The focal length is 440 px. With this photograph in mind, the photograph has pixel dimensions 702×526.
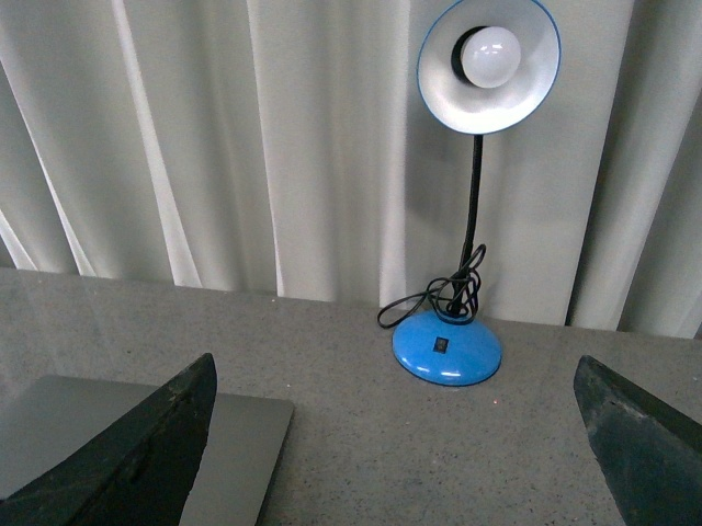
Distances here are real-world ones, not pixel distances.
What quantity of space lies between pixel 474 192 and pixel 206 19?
0.378 metres

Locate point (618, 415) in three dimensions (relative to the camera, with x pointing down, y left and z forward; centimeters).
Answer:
(2.9, -5.2, 8.5)

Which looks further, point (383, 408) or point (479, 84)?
point (383, 408)

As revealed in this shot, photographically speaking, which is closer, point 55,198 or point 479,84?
point 479,84

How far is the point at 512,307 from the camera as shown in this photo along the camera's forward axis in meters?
0.614

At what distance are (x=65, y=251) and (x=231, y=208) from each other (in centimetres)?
31.6

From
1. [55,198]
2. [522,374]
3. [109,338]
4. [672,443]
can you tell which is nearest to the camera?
[672,443]

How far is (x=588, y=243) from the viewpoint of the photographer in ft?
1.849

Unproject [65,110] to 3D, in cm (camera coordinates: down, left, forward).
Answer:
(-21.3, 38.4, 58.0)

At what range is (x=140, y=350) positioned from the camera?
560 millimetres

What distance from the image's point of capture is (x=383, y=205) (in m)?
0.576

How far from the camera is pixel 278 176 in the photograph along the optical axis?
56.6cm

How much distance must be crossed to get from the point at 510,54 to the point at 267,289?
1.589 feet

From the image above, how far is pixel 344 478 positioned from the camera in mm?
404

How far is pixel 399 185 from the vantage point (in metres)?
0.541

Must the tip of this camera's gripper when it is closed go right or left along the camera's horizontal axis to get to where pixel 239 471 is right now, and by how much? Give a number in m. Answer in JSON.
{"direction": "left", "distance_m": 0.111}

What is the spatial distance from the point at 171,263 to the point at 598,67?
0.618m

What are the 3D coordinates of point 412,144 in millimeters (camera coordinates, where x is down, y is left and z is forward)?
(-148, -73, 518)

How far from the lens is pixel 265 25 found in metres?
0.475

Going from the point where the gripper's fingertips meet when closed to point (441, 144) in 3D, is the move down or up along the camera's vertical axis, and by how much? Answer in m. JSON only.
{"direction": "up", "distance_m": 0.173}

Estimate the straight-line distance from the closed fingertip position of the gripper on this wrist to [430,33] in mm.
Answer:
351

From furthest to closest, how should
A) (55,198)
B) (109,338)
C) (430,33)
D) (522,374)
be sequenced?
(55,198) → (109,338) → (522,374) → (430,33)

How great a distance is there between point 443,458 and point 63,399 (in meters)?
0.413

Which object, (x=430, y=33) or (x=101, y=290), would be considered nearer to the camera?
(x=430, y=33)

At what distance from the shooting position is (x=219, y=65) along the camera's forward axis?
0.550 meters

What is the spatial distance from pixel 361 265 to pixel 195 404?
58.1 cm

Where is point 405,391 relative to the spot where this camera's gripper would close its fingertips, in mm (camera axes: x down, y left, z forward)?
(119, -53, 400)
